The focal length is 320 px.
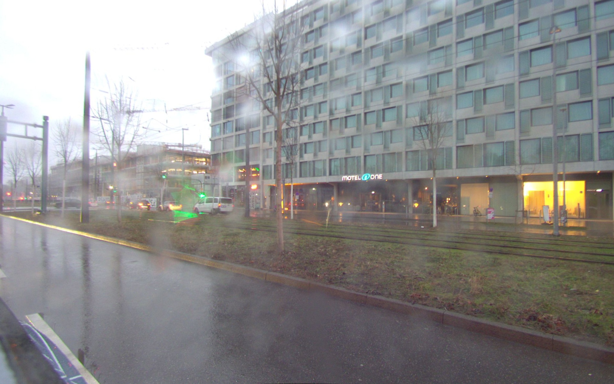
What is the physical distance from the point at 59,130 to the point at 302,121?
66.5 feet

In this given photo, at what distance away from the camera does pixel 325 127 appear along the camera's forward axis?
46.8 meters

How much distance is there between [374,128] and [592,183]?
73.1 ft

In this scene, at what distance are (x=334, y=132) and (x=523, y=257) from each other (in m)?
39.7

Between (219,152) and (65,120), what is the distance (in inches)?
1838

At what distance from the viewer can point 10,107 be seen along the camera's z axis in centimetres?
3807

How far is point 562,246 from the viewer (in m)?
9.03

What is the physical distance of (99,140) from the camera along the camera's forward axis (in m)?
13.3

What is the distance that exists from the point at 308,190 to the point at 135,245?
1672 inches

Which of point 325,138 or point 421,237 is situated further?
point 325,138

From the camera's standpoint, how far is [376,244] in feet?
29.9

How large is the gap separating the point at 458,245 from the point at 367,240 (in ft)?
8.51

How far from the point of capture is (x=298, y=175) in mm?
49755

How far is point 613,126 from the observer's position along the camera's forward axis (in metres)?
26.7

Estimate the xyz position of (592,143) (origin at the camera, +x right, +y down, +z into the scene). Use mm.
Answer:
(25012, -3944, 27537)

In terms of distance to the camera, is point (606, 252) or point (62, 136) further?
point (62, 136)

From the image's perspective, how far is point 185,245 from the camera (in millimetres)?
8915

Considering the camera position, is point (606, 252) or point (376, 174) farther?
point (376, 174)

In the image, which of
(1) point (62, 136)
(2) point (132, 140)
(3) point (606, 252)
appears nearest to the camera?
(3) point (606, 252)

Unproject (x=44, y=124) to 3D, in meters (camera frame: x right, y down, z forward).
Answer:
(-19.44, -4.89, 24.10)

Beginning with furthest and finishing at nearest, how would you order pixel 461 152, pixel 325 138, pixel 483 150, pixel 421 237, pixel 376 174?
1. pixel 325 138
2. pixel 376 174
3. pixel 483 150
4. pixel 461 152
5. pixel 421 237

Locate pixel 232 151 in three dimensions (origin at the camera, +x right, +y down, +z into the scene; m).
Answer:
(-14.27, -7.76, 64.80)

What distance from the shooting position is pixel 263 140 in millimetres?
55964
